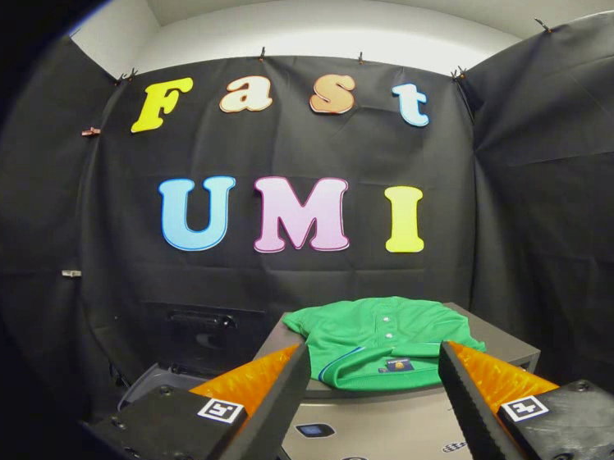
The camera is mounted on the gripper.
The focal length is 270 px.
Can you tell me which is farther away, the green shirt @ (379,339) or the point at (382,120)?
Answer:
The point at (382,120).
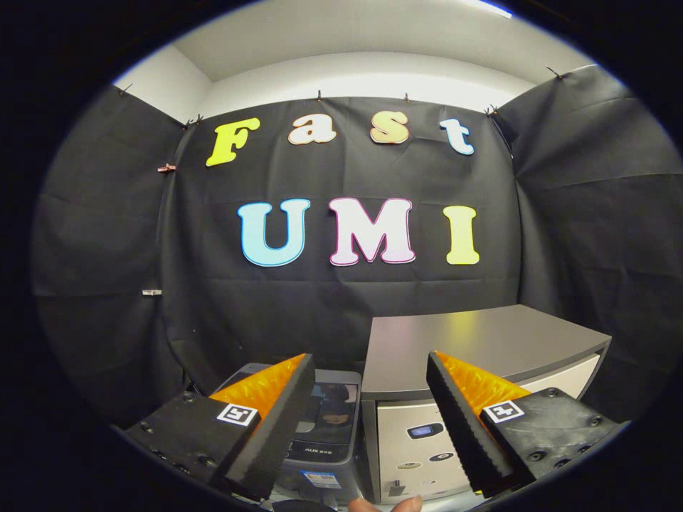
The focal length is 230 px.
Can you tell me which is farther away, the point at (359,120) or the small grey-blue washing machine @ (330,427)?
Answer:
The point at (359,120).
